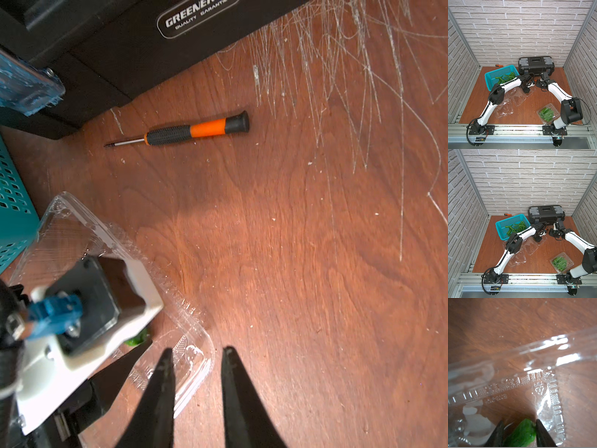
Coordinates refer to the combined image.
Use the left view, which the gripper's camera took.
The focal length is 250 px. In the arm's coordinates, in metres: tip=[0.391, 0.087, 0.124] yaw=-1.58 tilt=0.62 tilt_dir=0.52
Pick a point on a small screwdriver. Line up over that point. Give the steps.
Small screwdriver: at (192, 132)
Going straight down, the gripper lands at: (253, 299)
Gap right in the image ≈ -0.049 m
Gap up in the image ≈ 0.128 m
Image right, in the arm's axes = (cos(yaw), sin(yaw)) = (cos(-1.58), sin(-1.58)) = (-0.009, -1.000)
Image up, in the arm's axes = (-sin(yaw), cos(yaw)) = (1.000, -0.009)
Move = gap right * image right + gap up * image up = -0.049 * (-0.009, -1.000) + 0.128 * (1.000, -0.009) = (0.128, 0.048) m
Target = tip + move = (0.391, 0.087) + (0.128, 0.048) = (0.519, 0.135) m
Length of the move = sqrt(0.128^2 + 0.048^2) = 0.137 m
Lined up before the move (within 0.02 m)? 0.137 >= 0.02, so no
